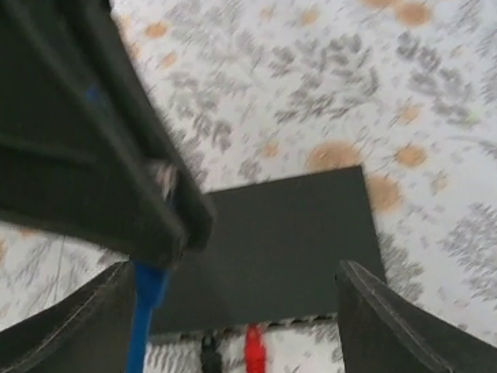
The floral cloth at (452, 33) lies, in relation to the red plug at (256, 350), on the right side of it in the image.
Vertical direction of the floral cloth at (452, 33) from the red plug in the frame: up
